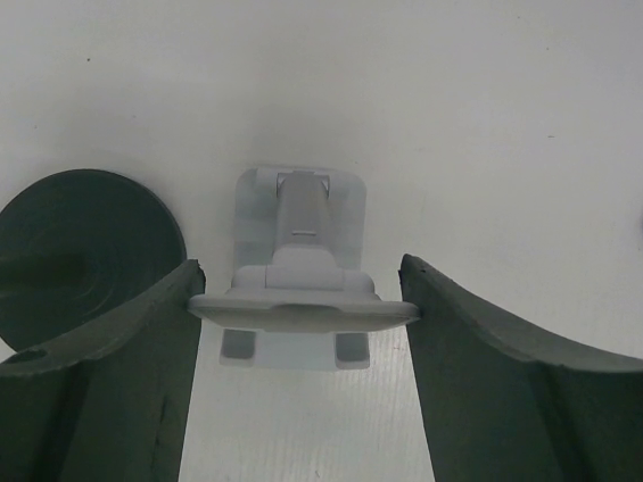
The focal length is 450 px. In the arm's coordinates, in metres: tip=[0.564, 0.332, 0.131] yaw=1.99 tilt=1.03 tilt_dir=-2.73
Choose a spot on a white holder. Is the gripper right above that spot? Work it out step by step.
White holder: at (298, 308)
Going straight down, the gripper lands at: (304, 267)
Offset right in the image ≈ -0.001 m
Offset up in the image ≈ -0.012 m
Image right, in the arm's axes = (cos(yaw), sin(yaw)) = (cos(1.99), sin(1.99)) = (-0.407, 0.913)
Image up, in the arm's axes = (-sin(yaw), cos(yaw)) = (-0.913, -0.407)
Move = offset right × image right + offset up × image up = -0.001 × (-0.407, 0.913) + (-0.012) × (-0.913, -0.407) = (0.011, 0.004) m
Goal = tip + move = (0.564, 0.332) + (0.011, 0.004) = (0.575, 0.336) m
Distance to move = √(0.011² + 0.004²) = 0.012 m
Lined up (within 0.02 m)? 0.012 < 0.02, so yes
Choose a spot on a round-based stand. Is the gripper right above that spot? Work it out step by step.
Round-based stand: at (96, 215)
Going straight down, the gripper lands at: (304, 267)
Offset right in the image ≈ -0.114 m
Offset up in the image ≈ 0.031 m
Image right, in the arm's axes = (cos(yaw), sin(yaw)) = (cos(1.99), sin(1.99)) = (-0.407, 0.913)
Image up, in the arm's axes = (-sin(yaw), cos(yaw)) = (-0.913, -0.407)
Move = offset right × image right + offset up × image up = -0.114 × (-0.407, 0.913) + 0.031 × (-0.913, -0.407) = (0.018, -0.117) m
Goal = tip + move = (0.564, 0.332) + (0.018, -0.117) = (0.582, 0.215) m
Distance to move = √(0.018² + (-0.117)²) = 0.118 m
Lined up (within 0.02 m)? 0.118 ≥ 0.02, so no
